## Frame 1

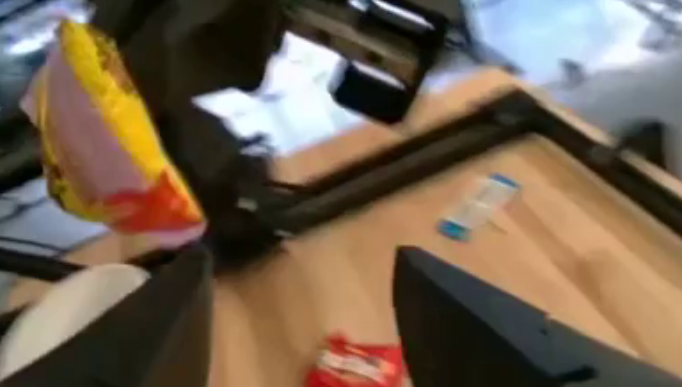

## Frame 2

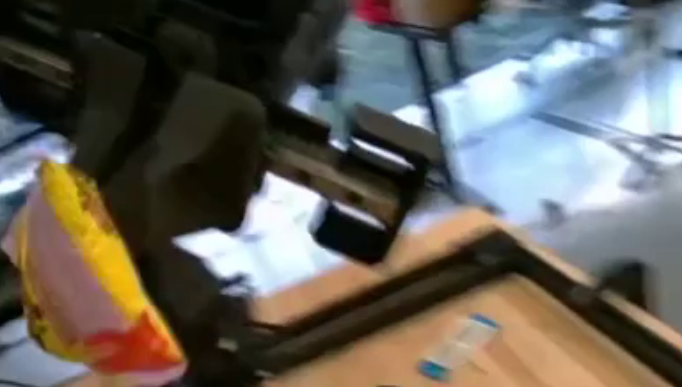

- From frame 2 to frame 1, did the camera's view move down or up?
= down
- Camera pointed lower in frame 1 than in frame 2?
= yes
